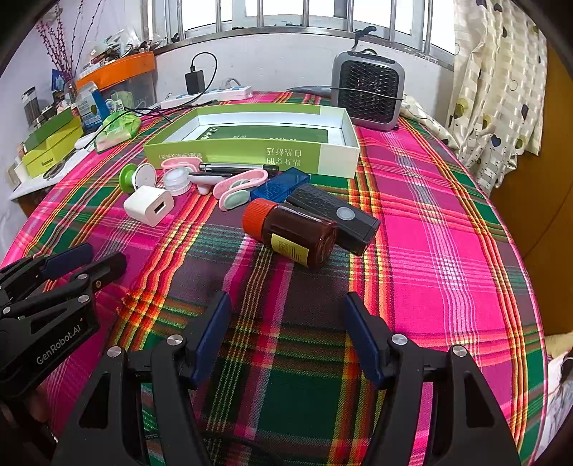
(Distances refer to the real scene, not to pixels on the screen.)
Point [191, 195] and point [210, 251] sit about seven centimetres from each other.
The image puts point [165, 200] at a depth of seventeen centimetres.
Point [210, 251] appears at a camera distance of fifteen centimetres.
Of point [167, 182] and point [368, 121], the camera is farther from point [368, 121].
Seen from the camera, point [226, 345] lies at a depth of eleven centimetres.
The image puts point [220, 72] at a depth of fifty-five centimetres.
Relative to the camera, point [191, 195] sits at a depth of nineteen centimetres.
